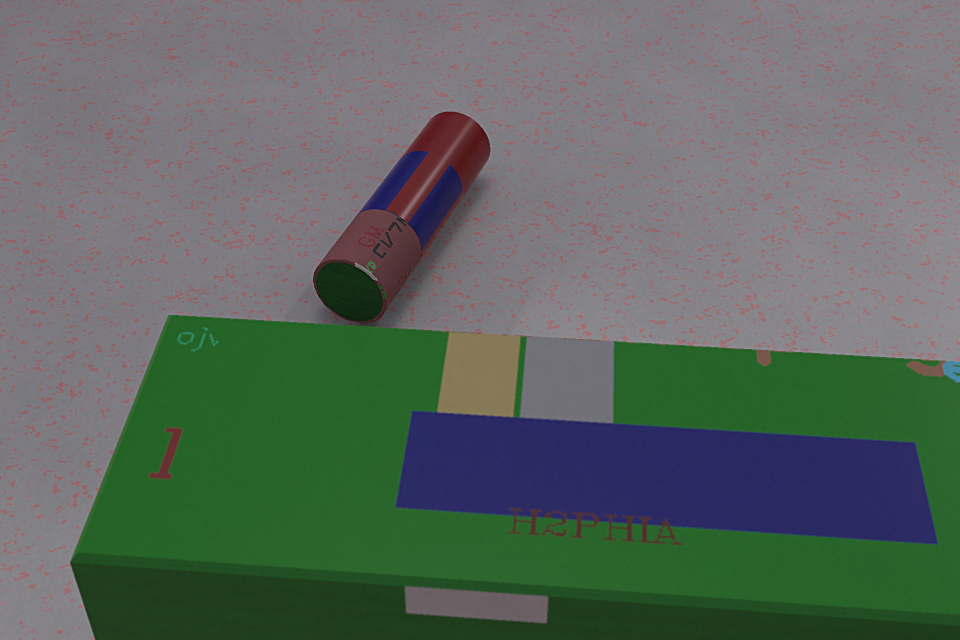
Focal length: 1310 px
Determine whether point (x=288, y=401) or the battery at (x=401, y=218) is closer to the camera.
Point (x=288, y=401)
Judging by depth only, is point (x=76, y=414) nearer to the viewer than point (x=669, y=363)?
No
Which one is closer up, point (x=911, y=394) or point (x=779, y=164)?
Point (x=911, y=394)
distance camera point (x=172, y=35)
About 0.397 m
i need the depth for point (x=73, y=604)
About 0.241 m
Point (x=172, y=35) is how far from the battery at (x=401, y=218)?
About 0.138 m
